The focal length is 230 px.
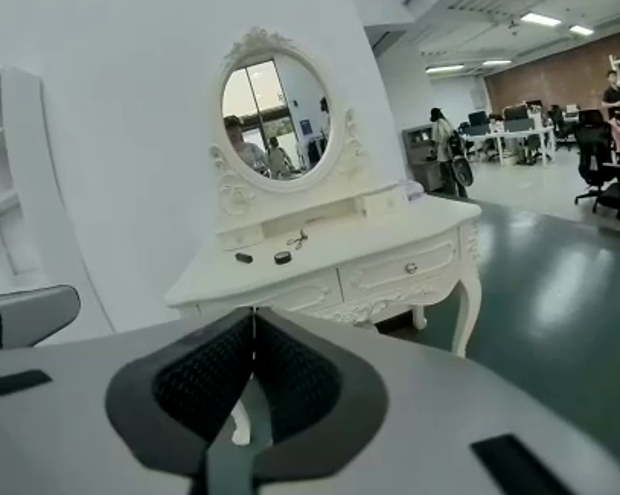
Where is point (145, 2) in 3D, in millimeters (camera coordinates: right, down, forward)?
(-709, -1111, 494)

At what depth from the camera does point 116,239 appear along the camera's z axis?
87.4 cm

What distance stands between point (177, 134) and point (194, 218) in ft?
1.245

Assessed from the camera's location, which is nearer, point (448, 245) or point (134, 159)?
point (448, 245)

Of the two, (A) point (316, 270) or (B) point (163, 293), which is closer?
(A) point (316, 270)

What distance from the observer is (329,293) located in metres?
0.686

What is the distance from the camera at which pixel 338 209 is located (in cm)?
99.0

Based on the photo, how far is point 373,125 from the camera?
0.949 metres

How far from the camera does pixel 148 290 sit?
0.990 metres

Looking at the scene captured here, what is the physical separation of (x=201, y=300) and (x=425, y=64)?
5398mm

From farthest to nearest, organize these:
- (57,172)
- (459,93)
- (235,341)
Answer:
(459,93), (57,172), (235,341)

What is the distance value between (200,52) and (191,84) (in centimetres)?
15.4

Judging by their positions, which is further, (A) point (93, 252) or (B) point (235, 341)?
(A) point (93, 252)

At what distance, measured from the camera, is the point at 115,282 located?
37.20 inches

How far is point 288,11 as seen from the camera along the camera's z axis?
0.683 meters

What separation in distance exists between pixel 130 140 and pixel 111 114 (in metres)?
0.167

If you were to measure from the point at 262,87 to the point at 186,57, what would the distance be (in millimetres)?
370

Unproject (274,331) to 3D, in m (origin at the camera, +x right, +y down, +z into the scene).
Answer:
(-0.014, 0.036, 0.099)

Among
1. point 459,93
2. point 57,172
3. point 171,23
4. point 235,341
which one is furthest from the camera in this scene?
point 459,93

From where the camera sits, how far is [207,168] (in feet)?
2.808

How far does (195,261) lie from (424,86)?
4.968 m

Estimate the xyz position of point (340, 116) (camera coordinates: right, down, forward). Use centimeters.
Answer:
(14.7, -53.5, 87.0)

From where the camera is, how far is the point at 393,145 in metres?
1.004
